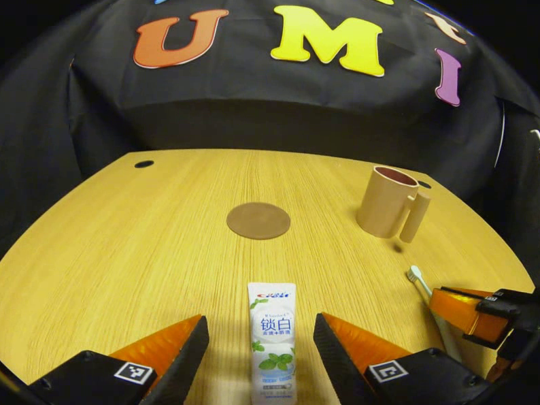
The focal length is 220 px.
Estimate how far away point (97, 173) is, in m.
0.44
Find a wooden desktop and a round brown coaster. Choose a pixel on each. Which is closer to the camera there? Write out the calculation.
Wooden desktop: pixel (137, 254), depth: about 23.2 cm
Round brown coaster: pixel (258, 221), depth: about 30.5 cm
Depths: 23.2 < 30.5
Answer: wooden desktop
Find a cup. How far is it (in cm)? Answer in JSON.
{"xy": [387, 201], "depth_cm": 25.4}
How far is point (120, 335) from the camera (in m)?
0.15
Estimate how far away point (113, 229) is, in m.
0.27
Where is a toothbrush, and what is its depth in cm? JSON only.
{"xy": [421, 285], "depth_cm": 21.6}
